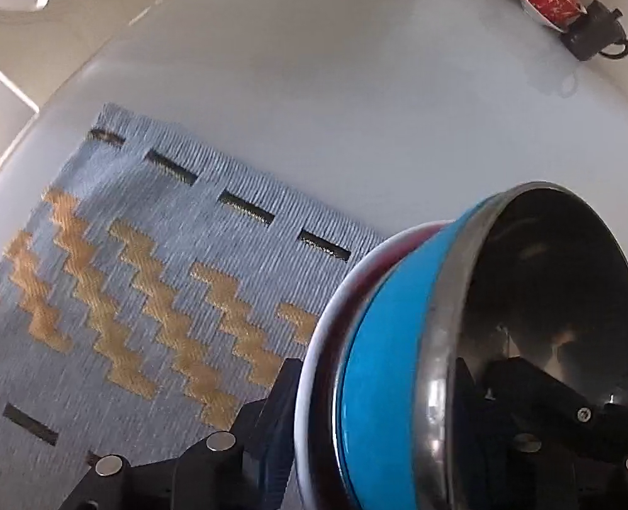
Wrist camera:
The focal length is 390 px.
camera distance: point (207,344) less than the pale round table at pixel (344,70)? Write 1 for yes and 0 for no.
1
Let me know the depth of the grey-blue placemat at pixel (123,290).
5.5 inches
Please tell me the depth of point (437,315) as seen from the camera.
2.9 inches
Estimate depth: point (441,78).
10.4 inches
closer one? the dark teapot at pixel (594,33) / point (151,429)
Point (151,429)
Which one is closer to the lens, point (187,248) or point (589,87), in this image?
Point (187,248)
